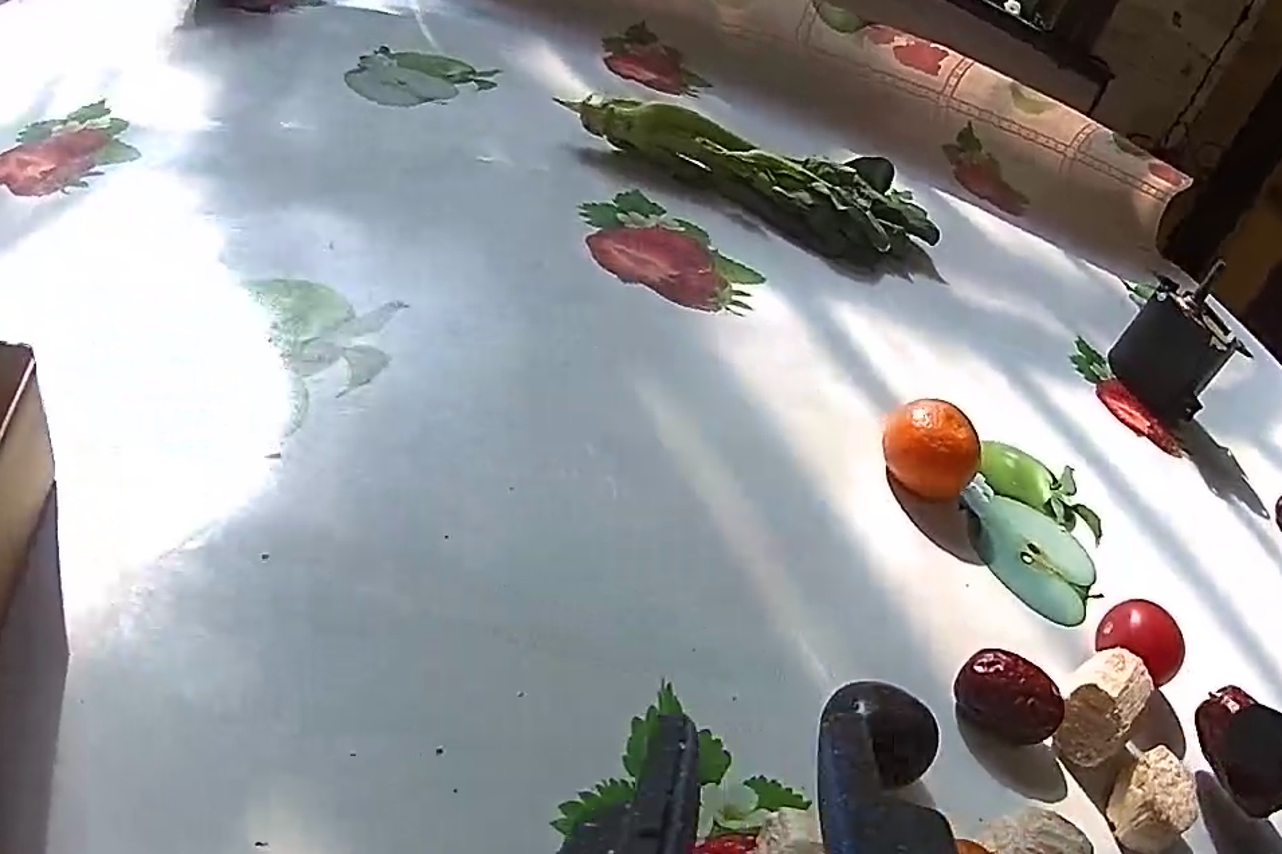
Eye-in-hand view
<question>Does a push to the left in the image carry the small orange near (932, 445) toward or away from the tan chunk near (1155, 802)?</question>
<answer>away from</answer>
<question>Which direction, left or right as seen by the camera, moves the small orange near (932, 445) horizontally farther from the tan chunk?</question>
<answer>left</answer>
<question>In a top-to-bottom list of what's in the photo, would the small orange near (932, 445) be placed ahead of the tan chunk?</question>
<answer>yes</answer>
